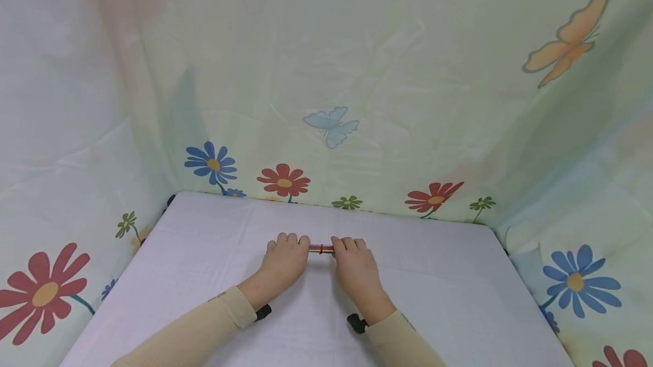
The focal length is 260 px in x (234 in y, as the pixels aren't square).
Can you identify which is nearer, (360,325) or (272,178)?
(360,325)

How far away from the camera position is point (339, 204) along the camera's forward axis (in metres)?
0.84

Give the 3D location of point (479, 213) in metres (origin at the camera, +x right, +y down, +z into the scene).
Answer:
(0.477, 0.104, 0.869)

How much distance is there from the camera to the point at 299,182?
74.9 centimetres

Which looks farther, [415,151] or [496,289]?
[496,289]

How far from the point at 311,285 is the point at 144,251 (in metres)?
0.44

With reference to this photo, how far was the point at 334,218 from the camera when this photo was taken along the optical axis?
32.40 inches

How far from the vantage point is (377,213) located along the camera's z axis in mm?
865

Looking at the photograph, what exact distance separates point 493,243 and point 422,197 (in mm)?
301

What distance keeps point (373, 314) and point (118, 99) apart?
67.3cm

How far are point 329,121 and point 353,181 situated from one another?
232 millimetres

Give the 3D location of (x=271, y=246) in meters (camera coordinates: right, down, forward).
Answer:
(-0.120, 0.155, 0.569)

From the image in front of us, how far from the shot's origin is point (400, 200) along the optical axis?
31.14 inches

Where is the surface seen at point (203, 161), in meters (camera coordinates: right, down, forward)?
(-0.349, -0.069, 0.718)

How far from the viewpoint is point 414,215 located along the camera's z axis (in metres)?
0.86

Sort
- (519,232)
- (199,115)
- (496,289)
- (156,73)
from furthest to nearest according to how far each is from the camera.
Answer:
(519,232) → (496,289) → (199,115) → (156,73)

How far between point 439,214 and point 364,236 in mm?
283

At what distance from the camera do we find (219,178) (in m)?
0.76

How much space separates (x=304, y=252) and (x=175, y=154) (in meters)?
0.46

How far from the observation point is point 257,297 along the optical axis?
45.9 centimetres

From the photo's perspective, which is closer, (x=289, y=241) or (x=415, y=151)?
(x=289, y=241)

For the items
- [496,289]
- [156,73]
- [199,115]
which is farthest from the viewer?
[496,289]

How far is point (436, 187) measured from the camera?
0.72 m
